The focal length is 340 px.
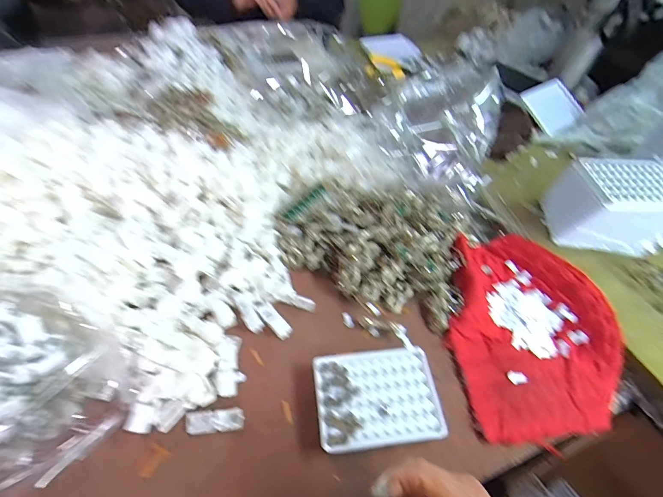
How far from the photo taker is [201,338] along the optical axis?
41.2cm

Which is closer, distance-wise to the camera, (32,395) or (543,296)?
(32,395)

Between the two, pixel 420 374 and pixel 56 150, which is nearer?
pixel 420 374

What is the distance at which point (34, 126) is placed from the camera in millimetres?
478

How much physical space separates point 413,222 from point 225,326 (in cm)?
30.9

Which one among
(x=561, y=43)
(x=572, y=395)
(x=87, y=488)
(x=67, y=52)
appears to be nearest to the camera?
(x=87, y=488)

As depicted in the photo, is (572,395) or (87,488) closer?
(87,488)

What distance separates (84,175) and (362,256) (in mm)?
421

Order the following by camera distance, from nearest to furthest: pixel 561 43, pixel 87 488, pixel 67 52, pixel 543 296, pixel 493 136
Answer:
1. pixel 87 488
2. pixel 543 296
3. pixel 493 136
4. pixel 561 43
5. pixel 67 52

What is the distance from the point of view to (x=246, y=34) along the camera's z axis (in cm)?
99.9

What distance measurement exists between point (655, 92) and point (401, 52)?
1.814 ft

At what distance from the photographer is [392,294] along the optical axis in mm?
475

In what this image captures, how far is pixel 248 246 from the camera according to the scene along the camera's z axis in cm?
50.2

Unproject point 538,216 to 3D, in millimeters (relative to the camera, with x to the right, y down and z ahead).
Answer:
(328, -51, 544)

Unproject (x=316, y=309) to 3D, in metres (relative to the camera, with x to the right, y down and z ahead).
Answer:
(-0.021, 0.083, 0.466)

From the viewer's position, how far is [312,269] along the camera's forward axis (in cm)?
50.2

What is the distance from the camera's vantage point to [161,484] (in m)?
0.339

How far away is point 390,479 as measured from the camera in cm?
26.2

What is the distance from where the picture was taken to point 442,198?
588 mm

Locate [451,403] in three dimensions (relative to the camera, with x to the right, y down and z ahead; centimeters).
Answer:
(14.0, 18.2, 40.2)

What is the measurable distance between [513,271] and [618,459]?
0.438 m

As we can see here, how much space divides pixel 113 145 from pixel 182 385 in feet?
1.248

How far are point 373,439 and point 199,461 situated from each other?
18.0 centimetres
